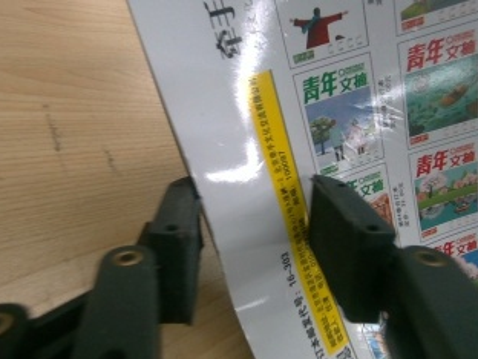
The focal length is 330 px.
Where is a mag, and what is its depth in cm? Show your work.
Position in the image: (440, 57)
Edges: (438, 32), (450, 137)
Size in pixels = √((450 - 438)² + (137 - 32)²) = 106 px
Physical size ≈ 3.6 cm
Distance from the camera = focal length · physical size / size in pixels = 330 · 3.6 / 106 = 11.2 cm
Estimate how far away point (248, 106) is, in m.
0.089
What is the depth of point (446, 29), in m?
0.106
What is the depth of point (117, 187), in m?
0.152
